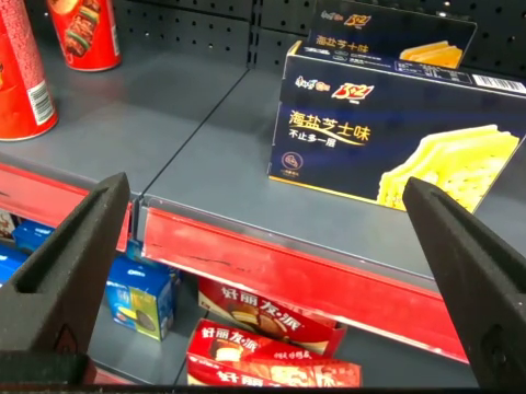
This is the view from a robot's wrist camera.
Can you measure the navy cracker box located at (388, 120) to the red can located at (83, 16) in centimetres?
34.3 cm.
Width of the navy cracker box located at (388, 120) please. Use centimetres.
11.3 cm.
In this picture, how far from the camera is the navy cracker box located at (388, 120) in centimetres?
26.2 cm.
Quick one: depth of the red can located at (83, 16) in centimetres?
39.3 cm.
